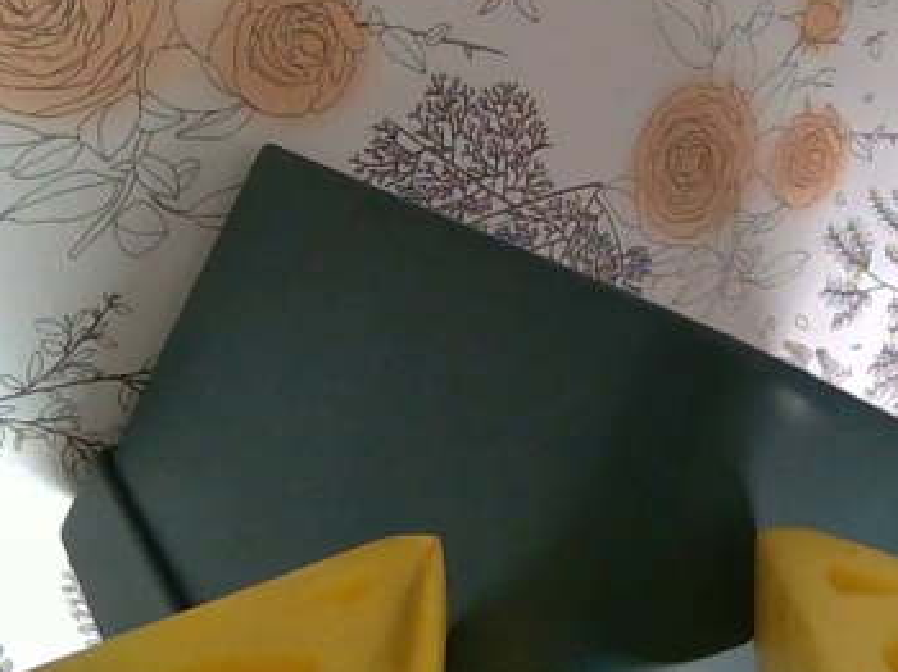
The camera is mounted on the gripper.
### I need to know whether the box at 519,391 is less than 5 cm from the hand's fingertips.
Yep.

